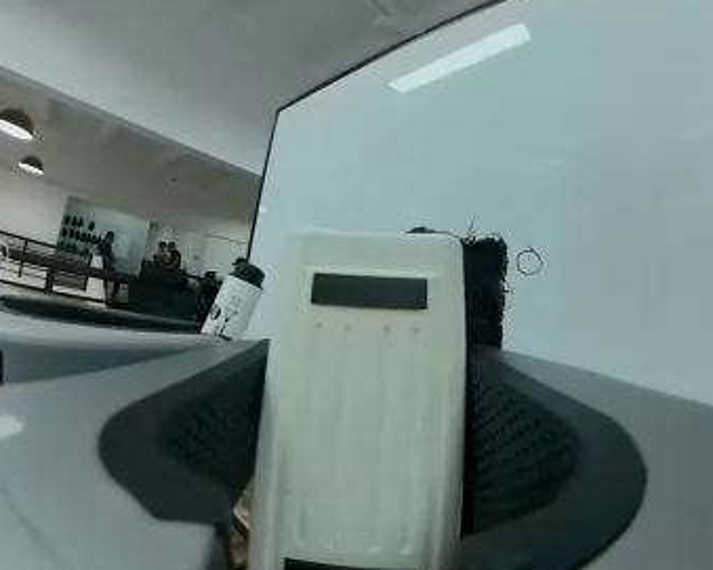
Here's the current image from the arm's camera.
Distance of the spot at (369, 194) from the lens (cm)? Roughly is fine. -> 69 centimeters
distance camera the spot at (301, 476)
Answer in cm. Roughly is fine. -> 8 centimeters
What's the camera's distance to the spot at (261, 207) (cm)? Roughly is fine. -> 101 centimeters
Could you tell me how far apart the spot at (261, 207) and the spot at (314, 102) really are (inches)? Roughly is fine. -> 15 inches
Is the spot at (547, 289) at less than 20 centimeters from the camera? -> nope
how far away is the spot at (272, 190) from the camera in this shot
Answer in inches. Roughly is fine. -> 39 inches
